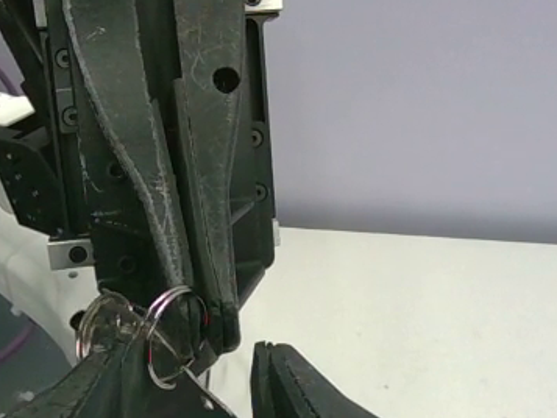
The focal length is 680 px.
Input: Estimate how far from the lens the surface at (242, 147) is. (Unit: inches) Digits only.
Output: 8.4
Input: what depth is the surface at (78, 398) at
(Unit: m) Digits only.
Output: 0.102
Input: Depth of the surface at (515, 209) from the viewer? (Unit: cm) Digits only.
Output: 73.0
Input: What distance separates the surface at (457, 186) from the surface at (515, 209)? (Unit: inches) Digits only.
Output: 2.8
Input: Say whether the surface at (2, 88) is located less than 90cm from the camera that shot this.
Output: Yes.
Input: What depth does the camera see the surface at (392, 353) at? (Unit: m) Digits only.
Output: 0.598
